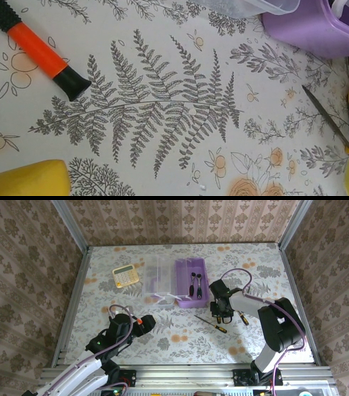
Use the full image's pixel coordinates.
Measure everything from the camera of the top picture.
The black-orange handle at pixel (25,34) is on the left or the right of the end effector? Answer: left
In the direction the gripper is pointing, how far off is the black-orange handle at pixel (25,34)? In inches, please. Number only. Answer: 2.6
